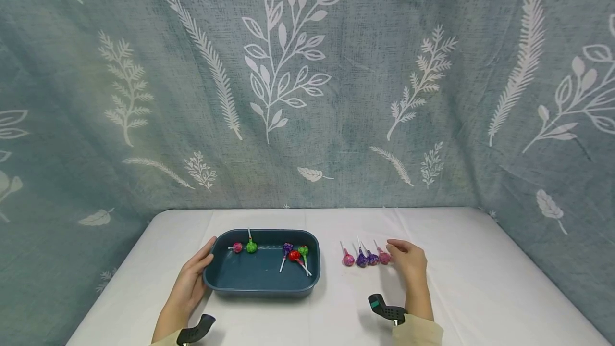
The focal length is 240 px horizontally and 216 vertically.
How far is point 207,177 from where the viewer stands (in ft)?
2.17

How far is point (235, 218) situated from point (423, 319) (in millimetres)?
516

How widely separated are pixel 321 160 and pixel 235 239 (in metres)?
0.31

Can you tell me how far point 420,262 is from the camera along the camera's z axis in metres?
0.47

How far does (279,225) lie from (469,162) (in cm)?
52.9

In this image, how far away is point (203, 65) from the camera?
457 mm

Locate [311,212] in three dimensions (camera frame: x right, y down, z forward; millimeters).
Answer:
(35, 136, 726)

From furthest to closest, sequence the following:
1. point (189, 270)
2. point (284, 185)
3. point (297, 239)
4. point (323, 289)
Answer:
point (284, 185) → point (297, 239) → point (323, 289) → point (189, 270)

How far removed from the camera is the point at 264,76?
0.47 metres

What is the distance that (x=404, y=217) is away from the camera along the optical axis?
2.333ft

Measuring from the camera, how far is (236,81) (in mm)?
459

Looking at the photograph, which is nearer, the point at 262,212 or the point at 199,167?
the point at 199,167

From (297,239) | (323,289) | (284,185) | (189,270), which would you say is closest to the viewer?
(189,270)

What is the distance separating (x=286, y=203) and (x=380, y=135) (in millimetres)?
355

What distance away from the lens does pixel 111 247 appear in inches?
22.96

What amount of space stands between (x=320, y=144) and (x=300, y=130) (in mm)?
69

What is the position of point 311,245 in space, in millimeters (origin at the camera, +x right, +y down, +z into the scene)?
(26, 197, 578)

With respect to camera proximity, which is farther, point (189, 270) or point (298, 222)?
point (298, 222)

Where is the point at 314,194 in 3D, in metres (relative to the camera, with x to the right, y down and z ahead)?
(0.040, 0.070, 0.689)

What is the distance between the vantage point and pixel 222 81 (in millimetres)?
469

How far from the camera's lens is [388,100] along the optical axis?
497 mm

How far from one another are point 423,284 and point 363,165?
1.066 ft

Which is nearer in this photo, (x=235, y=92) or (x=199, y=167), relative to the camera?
(x=235, y=92)
